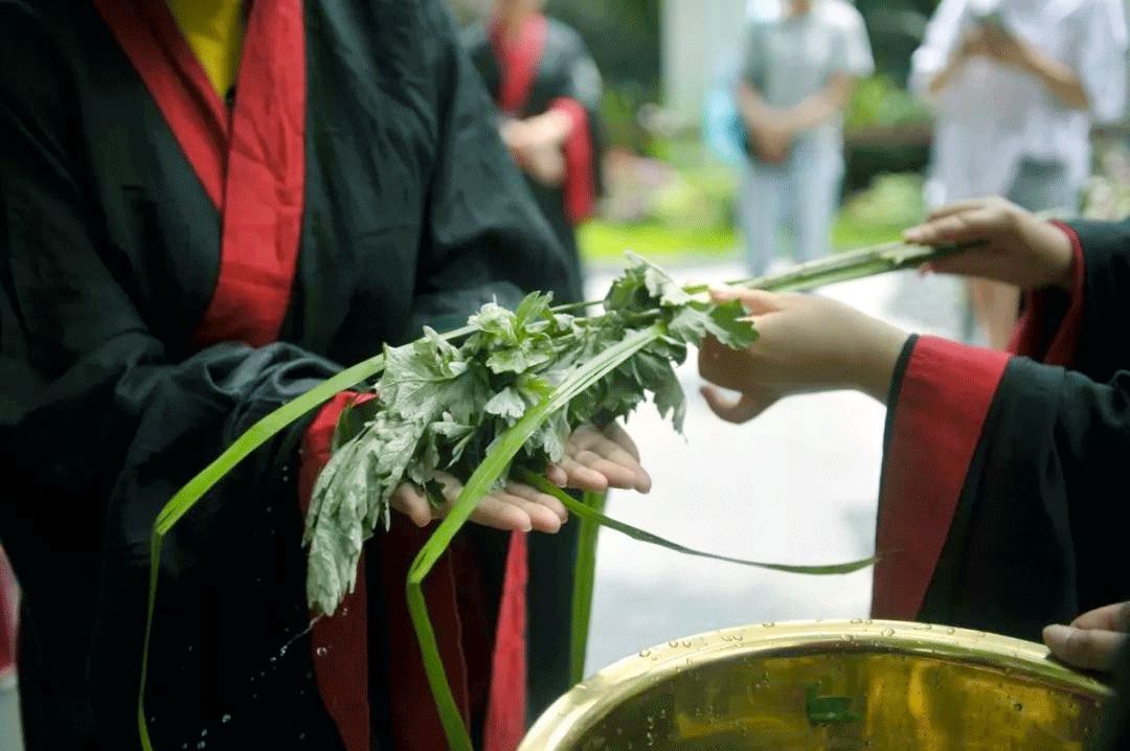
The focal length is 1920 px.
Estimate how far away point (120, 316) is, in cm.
154.7
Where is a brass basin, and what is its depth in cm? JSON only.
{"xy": [831, 692], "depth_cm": 123.9}
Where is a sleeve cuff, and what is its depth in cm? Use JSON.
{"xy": [928, 463], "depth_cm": 145.2}
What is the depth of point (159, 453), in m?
1.48
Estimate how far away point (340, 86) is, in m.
1.67
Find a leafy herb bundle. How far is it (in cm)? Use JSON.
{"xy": [493, 400], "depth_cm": 127.4}
